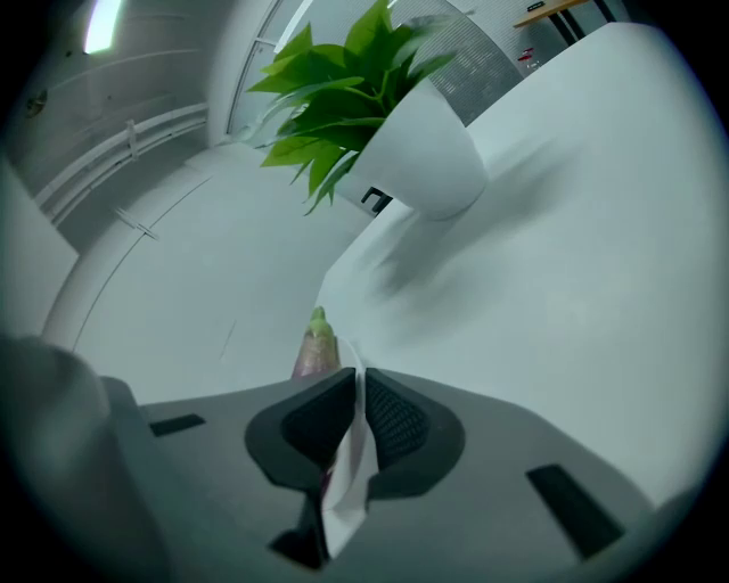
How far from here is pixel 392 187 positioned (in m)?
0.129

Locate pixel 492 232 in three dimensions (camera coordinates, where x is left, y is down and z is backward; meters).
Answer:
(-0.087, -0.038, -0.098)

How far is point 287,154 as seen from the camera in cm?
9.9

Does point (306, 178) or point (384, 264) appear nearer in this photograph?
point (384, 264)

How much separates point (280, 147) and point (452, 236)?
147 millimetres

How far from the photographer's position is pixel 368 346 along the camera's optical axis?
0.170 meters

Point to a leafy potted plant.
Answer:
(343, 87)

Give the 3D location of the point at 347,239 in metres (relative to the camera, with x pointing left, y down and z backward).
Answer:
(0.186, -0.519, -1.800)

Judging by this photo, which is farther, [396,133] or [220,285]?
[220,285]

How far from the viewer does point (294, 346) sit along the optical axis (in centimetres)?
113.4

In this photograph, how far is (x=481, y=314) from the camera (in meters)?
0.086

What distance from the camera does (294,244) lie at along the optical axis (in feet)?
4.706

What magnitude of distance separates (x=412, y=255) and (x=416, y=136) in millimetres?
108

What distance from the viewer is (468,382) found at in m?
0.075

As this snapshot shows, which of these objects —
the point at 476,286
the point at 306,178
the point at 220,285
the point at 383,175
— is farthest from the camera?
the point at 306,178

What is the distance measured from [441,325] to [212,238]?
63.25 inches

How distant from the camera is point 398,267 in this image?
189 millimetres

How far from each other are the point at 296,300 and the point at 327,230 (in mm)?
815

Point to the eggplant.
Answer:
(314, 349)
